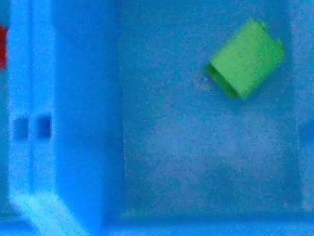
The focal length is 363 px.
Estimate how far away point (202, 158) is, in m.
0.259
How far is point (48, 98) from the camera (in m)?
0.160
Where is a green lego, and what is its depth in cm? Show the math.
Location: (246, 69)
Edges: (220, 87), (270, 35)
Apparent size = √((270 - 220)² + (87 - 35)²) = 72 px
Actual size ≈ 4.7 cm
Depth = focal length · actual size / apparent size = 363 · 4.7 / 72 = 23.7 cm
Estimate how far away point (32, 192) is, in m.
0.158
